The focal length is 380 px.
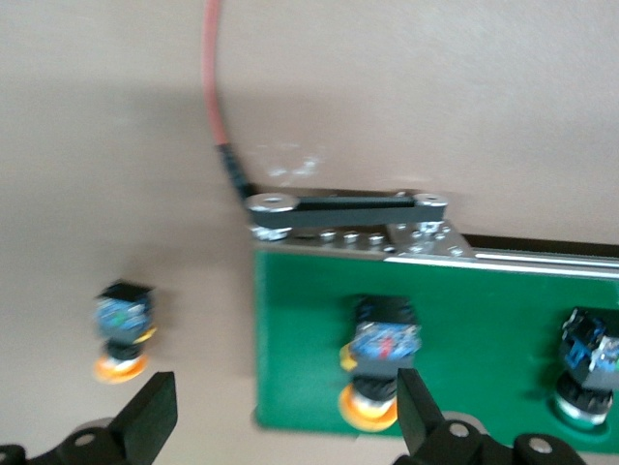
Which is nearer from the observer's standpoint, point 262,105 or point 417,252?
point 417,252

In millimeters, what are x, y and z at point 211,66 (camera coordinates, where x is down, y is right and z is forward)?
(-111, -66, 244)

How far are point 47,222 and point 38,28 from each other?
0.139 m

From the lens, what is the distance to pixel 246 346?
0.342 meters

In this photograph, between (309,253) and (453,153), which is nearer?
(309,253)

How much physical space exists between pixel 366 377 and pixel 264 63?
0.209 metres

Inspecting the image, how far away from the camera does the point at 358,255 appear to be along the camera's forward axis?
0.728 feet

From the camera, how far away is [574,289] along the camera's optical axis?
0.741 ft

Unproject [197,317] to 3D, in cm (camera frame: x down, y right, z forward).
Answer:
(7.1, -10.1, 33.1)

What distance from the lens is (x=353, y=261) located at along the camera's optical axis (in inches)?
8.77

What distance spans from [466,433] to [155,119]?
25.7 cm

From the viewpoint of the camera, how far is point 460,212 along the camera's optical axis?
0.920 ft

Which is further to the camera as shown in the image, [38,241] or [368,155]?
[38,241]

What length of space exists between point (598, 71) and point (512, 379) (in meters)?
0.209

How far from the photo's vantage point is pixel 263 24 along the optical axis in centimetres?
23.3

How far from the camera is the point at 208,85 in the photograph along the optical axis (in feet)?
0.818

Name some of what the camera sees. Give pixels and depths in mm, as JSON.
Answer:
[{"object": "yellow-capped button", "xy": [378, 360], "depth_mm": 221}]

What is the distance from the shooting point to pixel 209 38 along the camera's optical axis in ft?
0.778
